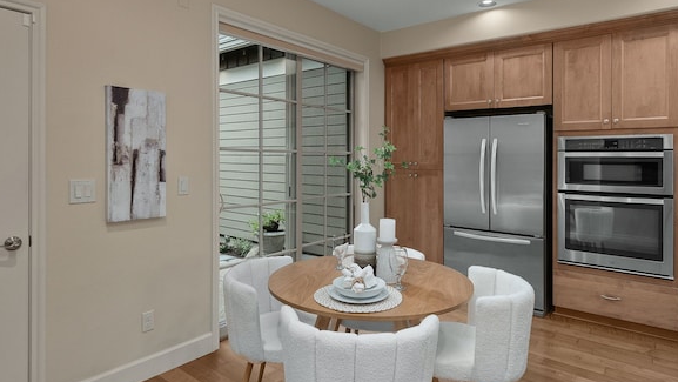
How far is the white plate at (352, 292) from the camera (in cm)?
178.1
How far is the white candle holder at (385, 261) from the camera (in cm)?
203.5
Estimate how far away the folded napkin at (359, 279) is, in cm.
181.5
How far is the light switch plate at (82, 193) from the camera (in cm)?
221.3
